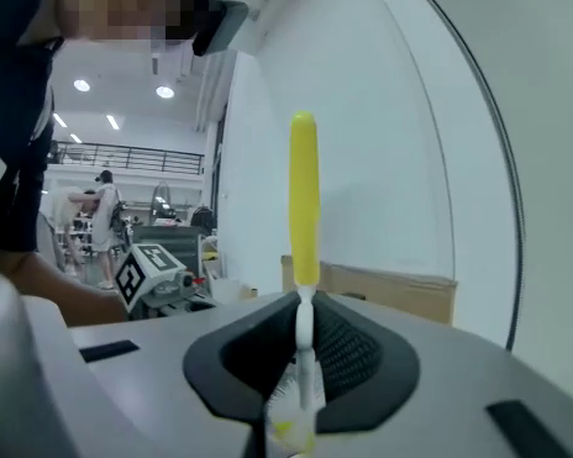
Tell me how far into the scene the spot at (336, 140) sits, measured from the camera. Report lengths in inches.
20.3 in
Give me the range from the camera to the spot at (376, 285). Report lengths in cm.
36.6 cm
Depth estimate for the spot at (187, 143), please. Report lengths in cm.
621.6 cm
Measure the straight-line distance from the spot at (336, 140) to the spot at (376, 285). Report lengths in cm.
42.8 cm
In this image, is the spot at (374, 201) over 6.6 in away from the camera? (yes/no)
Yes
